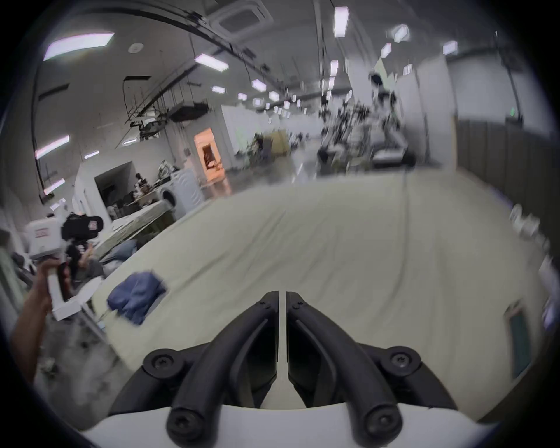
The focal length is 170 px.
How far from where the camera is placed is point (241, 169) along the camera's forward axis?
7127mm

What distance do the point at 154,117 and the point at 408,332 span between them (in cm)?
838.8

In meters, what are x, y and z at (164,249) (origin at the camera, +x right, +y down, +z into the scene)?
(-0.553, 0.120, 0.668)

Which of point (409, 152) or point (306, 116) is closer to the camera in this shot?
point (409, 152)

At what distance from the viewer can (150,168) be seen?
539.6 cm

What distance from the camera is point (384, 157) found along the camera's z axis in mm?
1928

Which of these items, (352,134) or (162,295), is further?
(352,134)

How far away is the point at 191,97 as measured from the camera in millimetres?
5770

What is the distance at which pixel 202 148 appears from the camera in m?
6.874

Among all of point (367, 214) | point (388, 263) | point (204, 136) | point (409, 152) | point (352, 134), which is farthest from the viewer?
point (204, 136)

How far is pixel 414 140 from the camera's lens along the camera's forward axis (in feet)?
8.195

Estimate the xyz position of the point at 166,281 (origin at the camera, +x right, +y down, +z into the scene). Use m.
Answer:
(-0.375, 0.186, 0.445)

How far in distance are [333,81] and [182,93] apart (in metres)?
7.197

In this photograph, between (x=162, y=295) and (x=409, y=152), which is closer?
(x=162, y=295)

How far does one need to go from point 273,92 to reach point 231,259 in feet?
28.494

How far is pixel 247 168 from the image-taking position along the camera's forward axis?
7.072 metres

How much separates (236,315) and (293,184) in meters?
0.873

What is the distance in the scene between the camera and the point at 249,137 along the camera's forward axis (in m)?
7.388

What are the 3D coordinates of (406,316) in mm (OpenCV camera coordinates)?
(214, 156, 200)

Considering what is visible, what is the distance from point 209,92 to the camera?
5.883m

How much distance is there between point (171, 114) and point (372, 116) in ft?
22.795

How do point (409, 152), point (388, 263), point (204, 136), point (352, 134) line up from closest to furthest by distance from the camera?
1. point (388, 263)
2. point (409, 152)
3. point (352, 134)
4. point (204, 136)

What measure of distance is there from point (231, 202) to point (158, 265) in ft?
2.017
